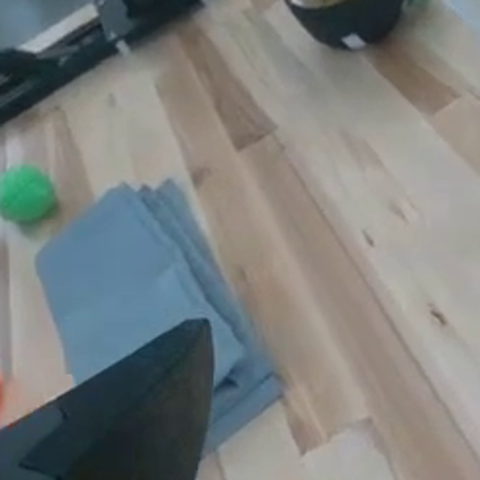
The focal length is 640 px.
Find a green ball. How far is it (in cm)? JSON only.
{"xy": [24, 196], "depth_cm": 55.1}
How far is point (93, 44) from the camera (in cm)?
71.3
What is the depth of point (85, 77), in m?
0.716
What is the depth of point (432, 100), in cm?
46.8
